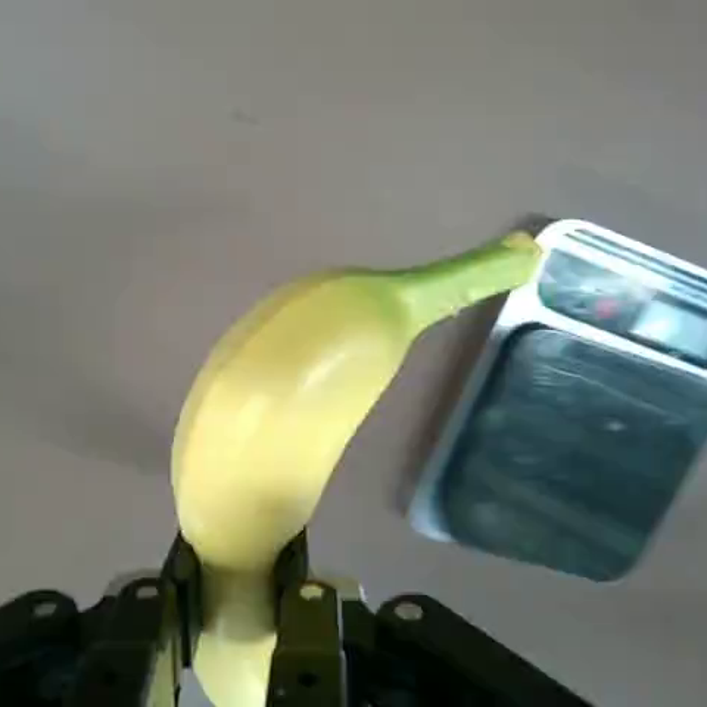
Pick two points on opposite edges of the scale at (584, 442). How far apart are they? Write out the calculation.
Actual span: about 20.1 cm
Edges: (506, 557), (659, 250)
Span in the image = sqrt((659 - 506)^2 + (557 - 250)^2) = 343 px
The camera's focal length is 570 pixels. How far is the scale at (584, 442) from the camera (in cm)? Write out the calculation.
Depth = focal length * actual span / span in the image = 570 * 20.1 / 343 = 33.4 cm
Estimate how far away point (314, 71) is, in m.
0.293
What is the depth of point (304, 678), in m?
0.078
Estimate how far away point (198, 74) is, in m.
0.290
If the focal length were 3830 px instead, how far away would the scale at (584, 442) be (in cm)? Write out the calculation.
Depth = focal length * actual span / span in the image = 3830 * 20.1 / 343 = 224.4 cm
